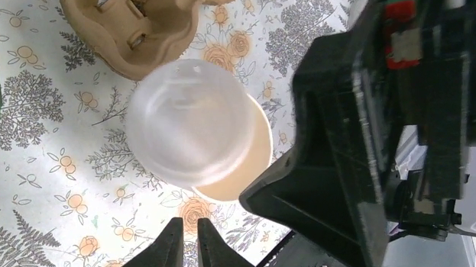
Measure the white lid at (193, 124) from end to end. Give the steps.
Actual size ~ 8.5 cm
Edges: (133, 94), (247, 151)
Apparent size = sqrt((247 - 133)**2 + (151 - 94)**2) = 127 px
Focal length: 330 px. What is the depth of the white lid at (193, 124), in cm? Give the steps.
Distance from the camera = focal length * actual size / apparent size = 330 * 8.5 / 127 = 22.1 cm
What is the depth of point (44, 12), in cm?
27.8
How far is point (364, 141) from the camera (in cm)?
9.2
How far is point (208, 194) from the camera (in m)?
0.24
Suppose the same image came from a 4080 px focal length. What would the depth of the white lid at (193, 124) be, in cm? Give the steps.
Distance from the camera = focal length * actual size / apparent size = 4080 * 8.5 / 127 = 273.1 cm
